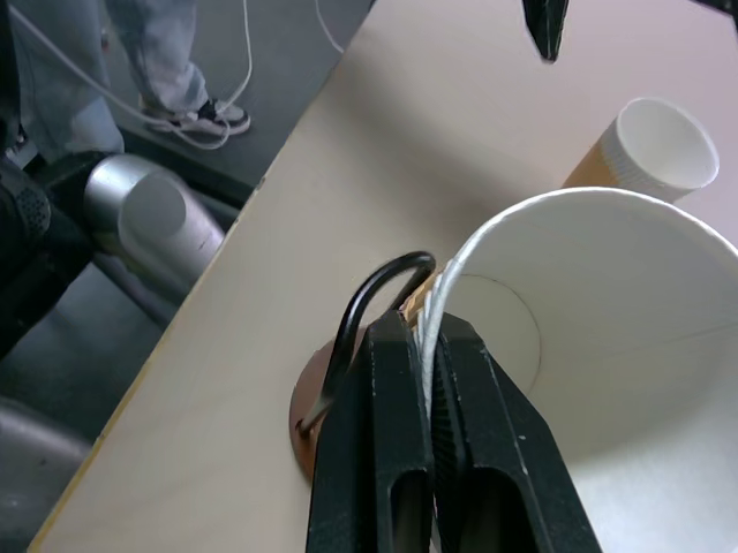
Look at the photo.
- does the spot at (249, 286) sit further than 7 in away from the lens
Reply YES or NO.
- YES
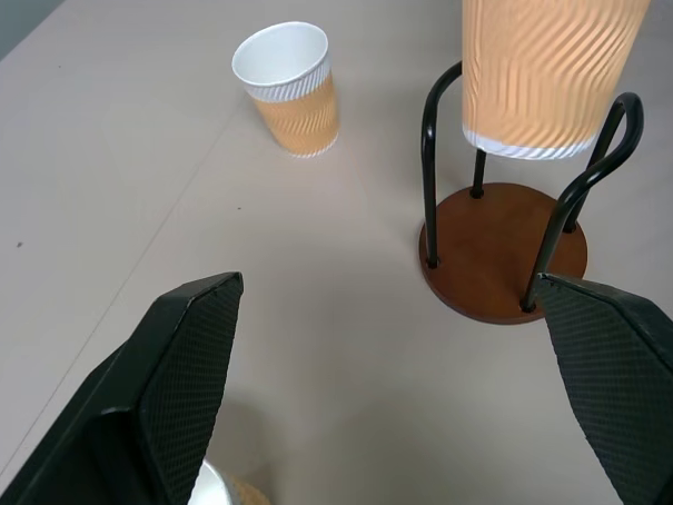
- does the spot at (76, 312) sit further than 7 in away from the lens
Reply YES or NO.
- YES
